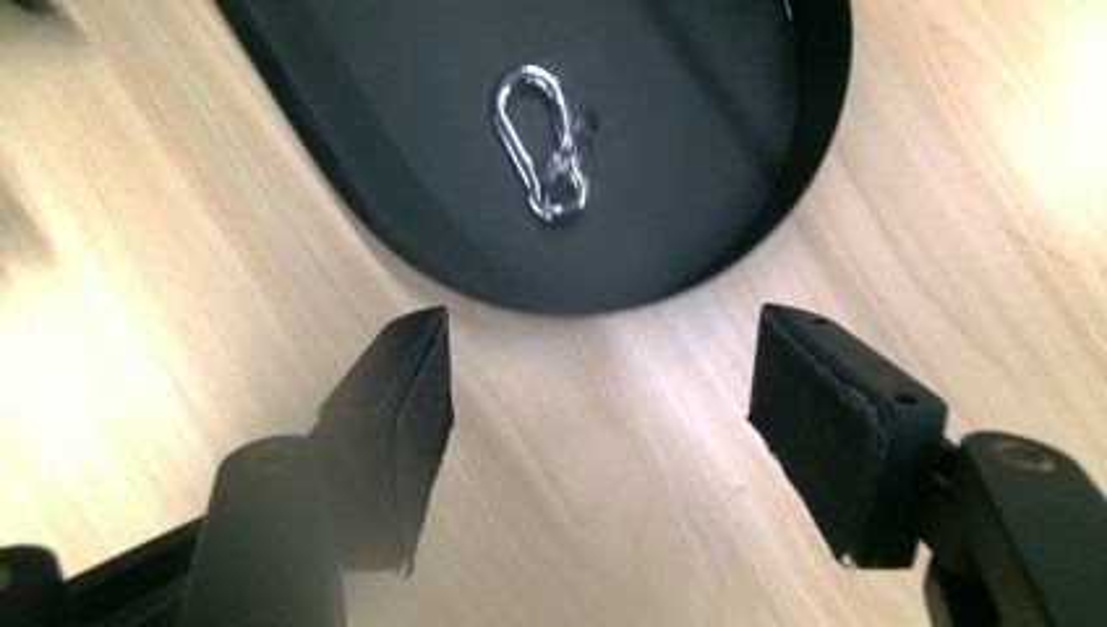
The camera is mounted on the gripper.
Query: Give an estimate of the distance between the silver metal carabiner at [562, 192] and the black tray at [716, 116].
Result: 5.6 centimetres
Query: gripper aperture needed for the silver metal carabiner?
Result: 2.2 centimetres
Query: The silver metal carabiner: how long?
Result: 5.0 centimetres
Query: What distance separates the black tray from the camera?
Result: 18.3 centimetres
